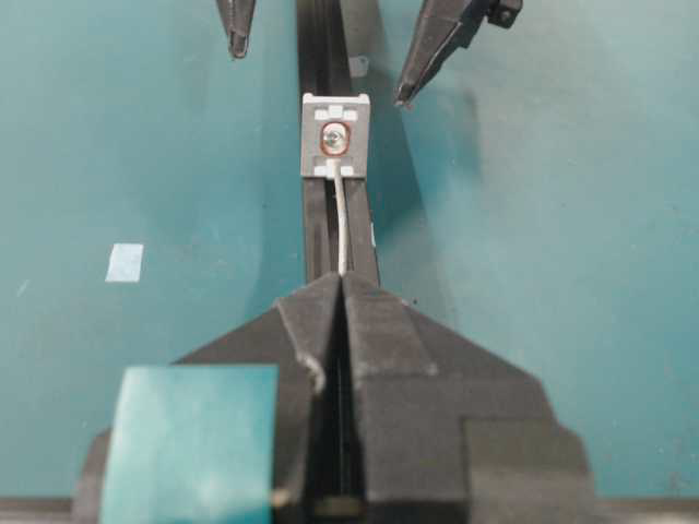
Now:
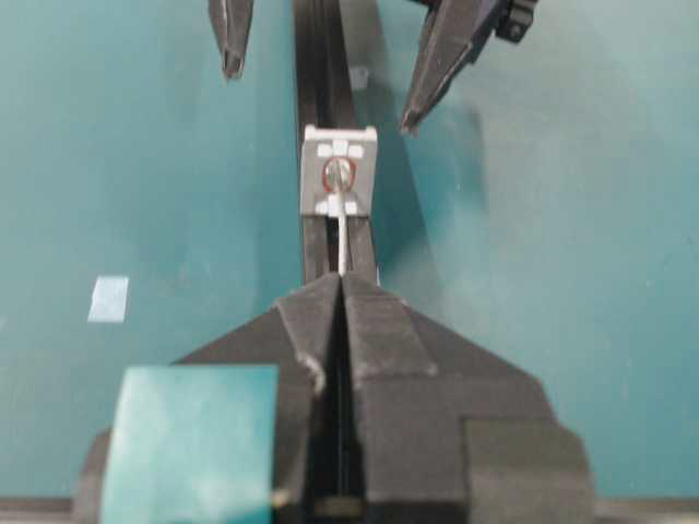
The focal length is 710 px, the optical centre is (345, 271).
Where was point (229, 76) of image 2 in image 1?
[235, 56]
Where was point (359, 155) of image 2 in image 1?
[354, 119]
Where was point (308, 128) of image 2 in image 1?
[306, 95]
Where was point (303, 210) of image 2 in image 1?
[303, 173]
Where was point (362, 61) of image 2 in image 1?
[362, 51]
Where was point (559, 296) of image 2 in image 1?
[548, 259]
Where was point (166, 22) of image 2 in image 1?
[177, 17]
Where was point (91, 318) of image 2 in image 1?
[108, 279]
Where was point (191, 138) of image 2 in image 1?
[201, 120]
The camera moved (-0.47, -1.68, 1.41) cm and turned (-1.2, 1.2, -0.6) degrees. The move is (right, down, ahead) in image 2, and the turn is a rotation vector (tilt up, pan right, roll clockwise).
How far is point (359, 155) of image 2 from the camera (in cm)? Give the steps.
In image 1: (354, 119)
Lens distortion: small
Without the rotation = (354, 119) rotated by (1.2, -1.2, 0.6) degrees = (341, 103)
Disparity in y = 103 - 155 = -52 px
Pixels from centre = 103 - 271 = -168 px
Depth = (focal length · move down - pixels from centre · move ahead) / disparity = (710 · (-1.68) - (-168) · 1.41) / (-52) = (-1192.8 - (-236.88)) / (-52) = -955.92 / (-52) = 18.4 cm
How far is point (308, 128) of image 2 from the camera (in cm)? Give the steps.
In image 1: (306, 95)
Lens distortion: small
Without the rotation = (306, 95) rotated by (1.2, -1.2, 0.6) degrees = (293, 78)
Disparity in y = 78 - 128 = -50 px
Pixels from centre = 78 - 271 = -193 px
Depth = (focal length · move down - pixels from centre · move ahead) / disparity = (710 · (-1.68) - (-193) · 1.41) / (-50) = (-1192.8 - (-272.13)) / (-50) = -920.67 / (-50) = 18.4 cm
